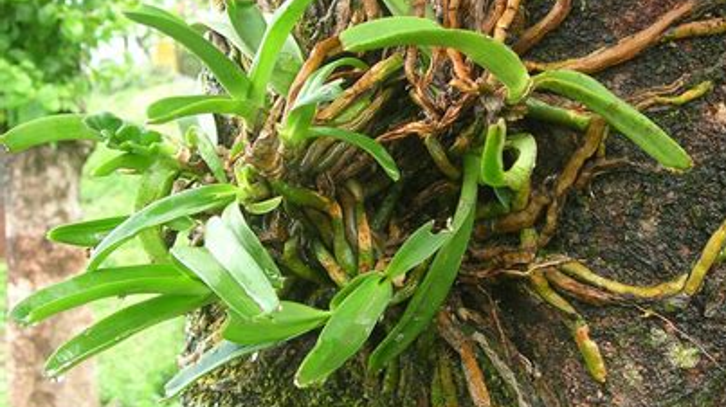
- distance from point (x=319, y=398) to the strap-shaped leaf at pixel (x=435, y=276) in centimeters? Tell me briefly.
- Looks like 18.1 cm.
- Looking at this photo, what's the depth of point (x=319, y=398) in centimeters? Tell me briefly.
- Estimated at 103.5 cm.
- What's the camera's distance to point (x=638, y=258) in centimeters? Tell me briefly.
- That's 95.0 cm.
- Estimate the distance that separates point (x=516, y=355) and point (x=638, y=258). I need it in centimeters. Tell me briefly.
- Looks like 10.7 cm.
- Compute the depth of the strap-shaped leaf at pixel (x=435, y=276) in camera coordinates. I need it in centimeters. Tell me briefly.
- I'd estimate 91.3 cm.
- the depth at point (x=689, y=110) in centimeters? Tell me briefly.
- Around 95.4 cm.
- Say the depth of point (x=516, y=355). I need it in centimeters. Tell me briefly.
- Roughly 96.6 cm.
